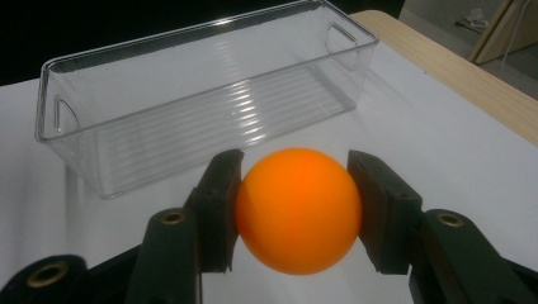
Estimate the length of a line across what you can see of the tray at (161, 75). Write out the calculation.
Actual size ≈ 24.6 cm
Opposite edges: (37, 138), (369, 60)
Size in pixels = √((369 − 37)² + (138 − 60)²) = 341 px
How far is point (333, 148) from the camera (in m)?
0.25
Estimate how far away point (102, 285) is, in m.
0.06
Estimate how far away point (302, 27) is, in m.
0.29
